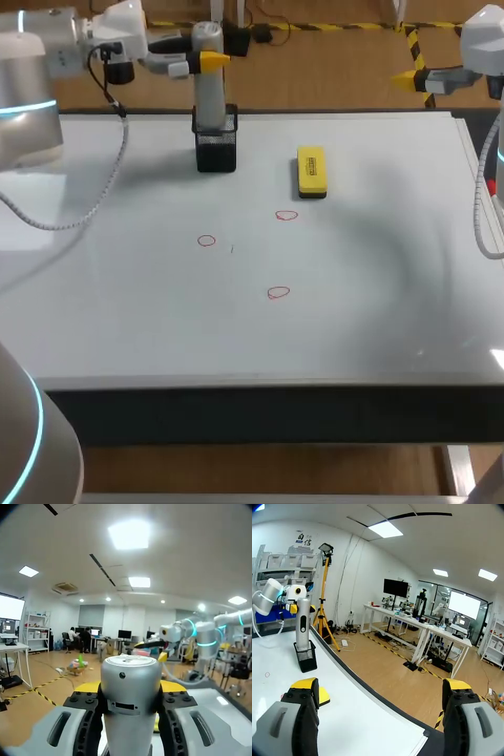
Q: How far into the scene is the probe seen at (131,703), counting from the camera (feet)? Leave out the unit.
A: 0.2
Q: Camera distance of the surface at (87,600) (feet)? Leave out the unit.
A: 16.3
Q: Does the gap between the lens and the surface at (73,557) exceed 4 feet? Return a boolean.
A: true
Q: Tell me the distance between the probe seen at (131,703) and the surface at (183,650). Give it in feet. Leave out the unit.
A: 17.2
Q: How much distance separates the camera from the surface at (202,698) (feet)? Leave out the unit.
A: 1.2
Q: Based on this photo, what's the distance between the surface at (87,600) and the surface at (73,557) (feet)? Leave out the unit.
A: 10.2
Q: Any idea how far the surface at (202,698) is from the surface at (94,590) (feet)? Leave out the unit.
A: 14.4
Q: Need to know the nearer one: the surface at (41,671) or the surface at (66,647).
A: surface at (41,671)
